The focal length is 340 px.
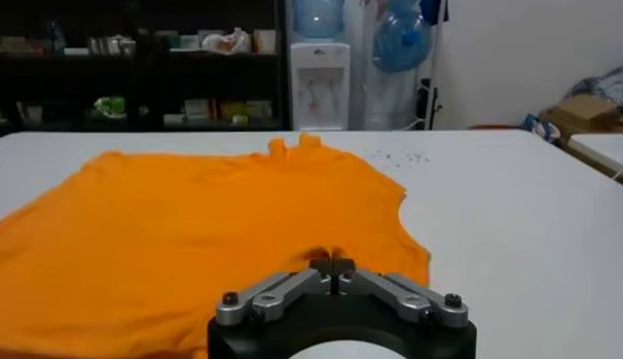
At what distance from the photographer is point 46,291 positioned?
0.33 metres

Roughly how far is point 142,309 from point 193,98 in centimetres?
190.5

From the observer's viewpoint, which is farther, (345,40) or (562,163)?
(345,40)

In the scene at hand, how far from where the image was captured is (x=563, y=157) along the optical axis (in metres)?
0.60

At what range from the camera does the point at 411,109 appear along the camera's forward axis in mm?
2129

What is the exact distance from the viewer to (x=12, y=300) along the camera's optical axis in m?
0.32

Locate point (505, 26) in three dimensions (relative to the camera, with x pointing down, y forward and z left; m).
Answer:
(-0.887, 1.935, -1.125)

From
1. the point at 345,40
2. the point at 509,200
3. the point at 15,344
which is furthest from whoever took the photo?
the point at 345,40

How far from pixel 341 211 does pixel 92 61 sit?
1904 mm

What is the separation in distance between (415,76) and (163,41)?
4.525 feet

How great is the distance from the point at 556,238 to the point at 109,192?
614 mm

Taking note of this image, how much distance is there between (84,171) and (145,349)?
43.7 cm

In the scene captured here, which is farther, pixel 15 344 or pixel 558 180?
pixel 558 180

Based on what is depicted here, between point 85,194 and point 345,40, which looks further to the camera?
point 345,40

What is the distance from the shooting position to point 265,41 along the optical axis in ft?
5.76

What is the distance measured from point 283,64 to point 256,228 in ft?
4.94

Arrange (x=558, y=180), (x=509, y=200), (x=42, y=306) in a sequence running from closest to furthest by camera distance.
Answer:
(x=42, y=306) → (x=509, y=200) → (x=558, y=180)

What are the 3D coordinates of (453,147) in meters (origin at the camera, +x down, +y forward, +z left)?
(-0.062, 0.659, -0.280)

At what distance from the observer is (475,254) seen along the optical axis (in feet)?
1.22

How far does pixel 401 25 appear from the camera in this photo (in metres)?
1.59

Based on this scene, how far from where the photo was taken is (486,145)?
660mm

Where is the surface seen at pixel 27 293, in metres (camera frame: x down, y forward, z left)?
(0.111, 0.326, 0.277)

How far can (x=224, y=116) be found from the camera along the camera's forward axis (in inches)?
80.51
